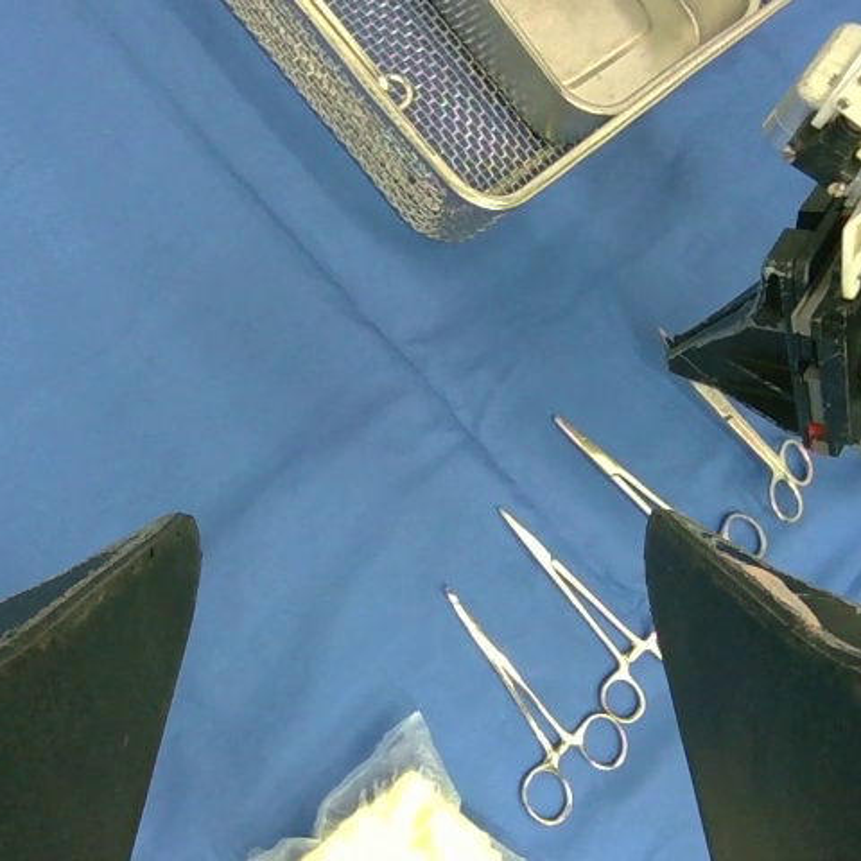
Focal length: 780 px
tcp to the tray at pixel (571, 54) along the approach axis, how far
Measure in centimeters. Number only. 36.0
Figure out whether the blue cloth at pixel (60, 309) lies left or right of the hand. left
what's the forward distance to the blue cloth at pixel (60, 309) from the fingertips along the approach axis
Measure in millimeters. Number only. 178
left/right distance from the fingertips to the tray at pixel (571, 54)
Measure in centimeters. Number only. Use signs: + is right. +8.5
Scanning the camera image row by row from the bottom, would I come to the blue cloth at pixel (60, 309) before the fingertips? no
